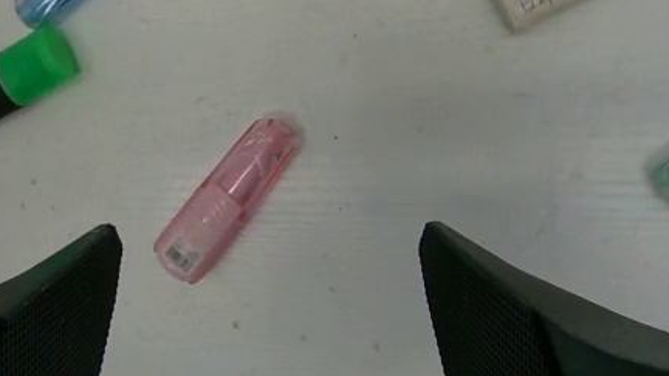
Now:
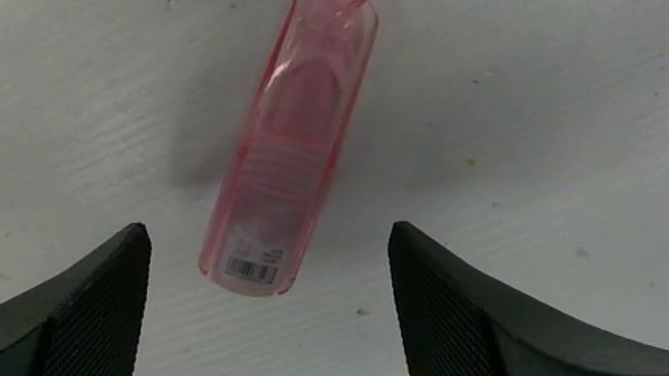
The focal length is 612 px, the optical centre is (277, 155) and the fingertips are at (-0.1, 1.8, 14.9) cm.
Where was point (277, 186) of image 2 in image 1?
[209, 215]
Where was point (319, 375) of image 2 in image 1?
[195, 357]
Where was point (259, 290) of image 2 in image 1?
[178, 274]
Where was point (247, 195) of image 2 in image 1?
[192, 214]
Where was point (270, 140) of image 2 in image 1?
[214, 188]
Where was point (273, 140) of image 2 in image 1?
[216, 189]
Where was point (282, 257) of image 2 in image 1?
[197, 258]
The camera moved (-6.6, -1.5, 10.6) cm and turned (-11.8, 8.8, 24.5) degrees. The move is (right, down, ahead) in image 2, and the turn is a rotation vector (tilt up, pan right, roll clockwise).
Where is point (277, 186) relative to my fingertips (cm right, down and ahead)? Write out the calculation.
Match in image 1: (209, 215)
Lens distortion: small
With the camera's turn undone = (209, 215) rotated by (11.8, -8.8, -24.5) degrees = (120, 136)
Parallax in x = 120 − 277 = -157 px
Pixels from centre = 120 − 277 = -157 px
Depth = (focal length × move right − pixels from centre × move ahead) ÷ parallax = (612 × (-6.6) − (-157) × 10.6) ÷ (-157) = (-4039.2 − (-1664.2)) ÷ (-157) = -2375 ÷ (-157) = 15.1 cm
Right of the camera = (x − centre x) × depth ÷ focal length = (277 − 277) × 15.1 ÷ 612 = 0.0 cm
Down from the camera = (y − centre y) × depth ÷ focal length = (186 − 155) × 15.1 ÷ 612 = 0.8 cm
Offset = (right, down, depth) − fingertips = (0.0, 0.8, 15.1) − (-0.1, 1.8, 14.9) = (0.1, -1.0, 0.2) cm
Between the fingers? maybe
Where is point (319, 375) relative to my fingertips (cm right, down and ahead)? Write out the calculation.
Match in image 1: (195, 357)
Lens distortion: small
With the camera's turn undone = (195, 357) rotated by (11.8, -8.8, -24.5) degrees = (170, 265)
Parallax in x = 170 − 319 = -149 px
Pixels from centre = 170 − 277 = -107 px
Depth = (focal length × move right − pixels from centre × move ahead) ÷ parallax = (612 × (-6.6) − (-107) × 10.6) ÷ (-149) = (-4039.2 − (-1134.2)) ÷ (-149) = -2905 ÷ (-149) = 19.5 cm
Right of the camera = (x − centre x) × depth ÷ focal length = (319 − 277) × 19.5 ÷ 612 = 1.3 cm
Down from the camera = (y − centre y) × depth ÷ focal length = (375 − 155) × 19.5 ÷ 612 = 7.0 cm
Offset = (right, down, depth) − fingertips = (1.3, 7.0, 19.5) − (-0.1, 1.8, 14.9) = (1.4, 5.2, 4.6) cm
Between the fingers? no
